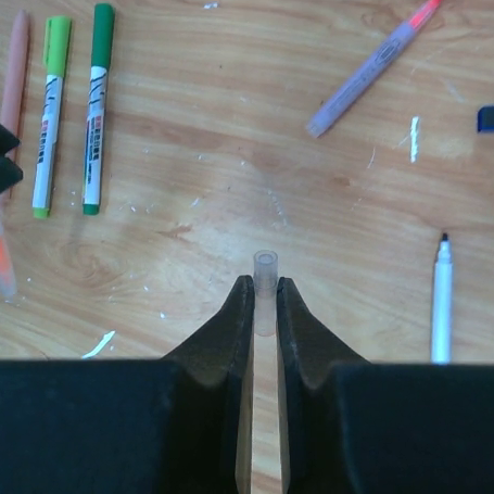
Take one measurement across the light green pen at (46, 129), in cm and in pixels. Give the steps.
True span ≈ 13.9 cm
Edge pixels: (37, 217), (59, 17)
Span in the image = √((59 - 37)² + (217 - 17)²) = 201 px
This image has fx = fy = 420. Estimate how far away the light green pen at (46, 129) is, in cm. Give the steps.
Distance from the camera = focal length · true span / span in the image = 420 · 13.9 / 201 = 29.0 cm
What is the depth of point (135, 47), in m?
0.285
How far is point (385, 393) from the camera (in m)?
0.032
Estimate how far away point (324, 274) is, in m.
0.258
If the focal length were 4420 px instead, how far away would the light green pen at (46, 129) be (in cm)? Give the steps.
Distance from the camera = focal length · true span / span in the image = 4420 · 13.9 / 201 = 305.7 cm
